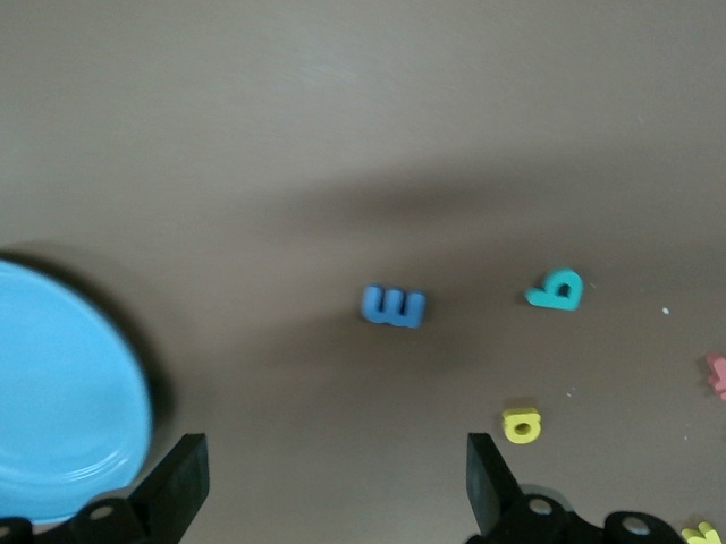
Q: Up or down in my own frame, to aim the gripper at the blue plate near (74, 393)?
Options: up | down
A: down
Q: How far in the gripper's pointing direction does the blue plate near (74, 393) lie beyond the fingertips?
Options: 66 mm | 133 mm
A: 133 mm
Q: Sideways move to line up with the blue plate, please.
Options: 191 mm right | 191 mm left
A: 191 mm left
